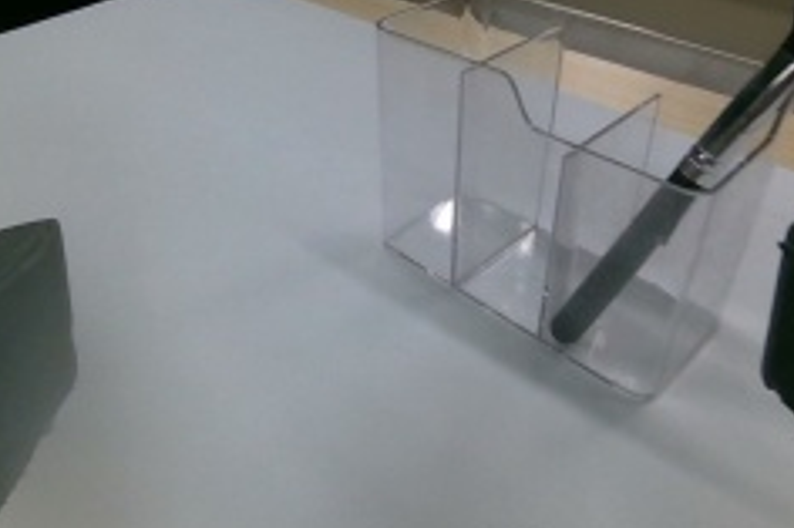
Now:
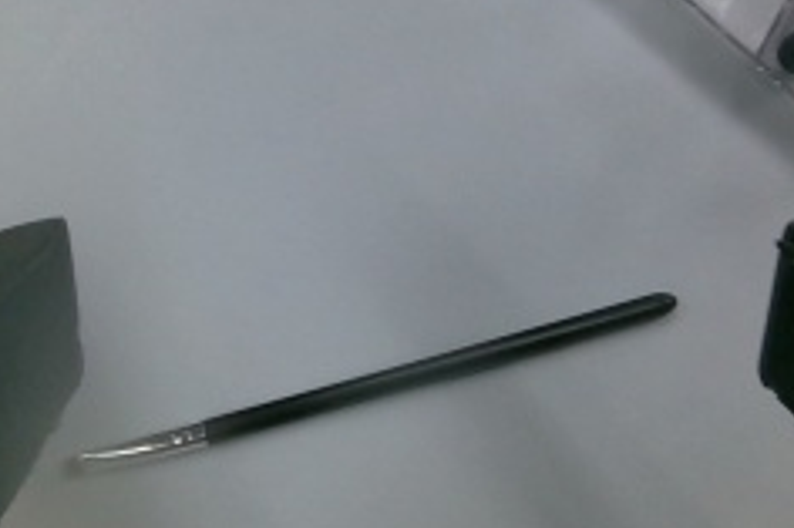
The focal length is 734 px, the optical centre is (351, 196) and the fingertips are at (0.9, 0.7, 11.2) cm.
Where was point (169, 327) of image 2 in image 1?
out of view
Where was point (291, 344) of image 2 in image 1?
out of view
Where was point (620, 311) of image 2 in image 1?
out of view
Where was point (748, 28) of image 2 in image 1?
[527, 317]
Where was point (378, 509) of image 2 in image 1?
out of view
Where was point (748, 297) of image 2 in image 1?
[584, 523]
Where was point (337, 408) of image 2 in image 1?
out of view
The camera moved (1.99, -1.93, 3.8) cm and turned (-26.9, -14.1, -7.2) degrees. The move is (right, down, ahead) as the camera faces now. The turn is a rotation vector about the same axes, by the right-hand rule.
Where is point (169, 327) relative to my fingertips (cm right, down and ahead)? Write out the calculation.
Same point in image 1: out of view, so can't triangulate
Estimated depth ≈ 18.8 cm
Right of the camera = (x - centre x) * depth / focal length = (169 - 351) * 18.8 / 734 = -4.7 cm
Down from the camera = (y - centre y) * depth / focal length = (327 - 196) * 18.8 / 734 = 3.4 cm
Offset = (right, down, depth) - fingertips = (-4.7, 3.4, 18.8) - (0.9, 0.7, 11.2) = (-5.6, 2.7, 7.6) cm
Is that point where the fingertips would close? no
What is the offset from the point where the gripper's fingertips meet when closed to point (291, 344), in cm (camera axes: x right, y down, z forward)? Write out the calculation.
Same point in image 1: out of view, so can't triangulate
Estimated depth ≈ 18.2 cm
Right of the camera = (x - centre x) * depth / focal length = (291 - 351) * 18.2 / 734 = -1.5 cm
Down from the camera = (y - centre y) * depth / focal length = (344 - 196) * 18.2 / 734 = 3.7 cm
Offset = (right, down, depth) - fingertips = (-1.5, 3.7, 18.2) - (0.9, 0.7, 11.2) = (-2.4, 3.0, 7.0) cm
Is that point where the fingertips would close? no
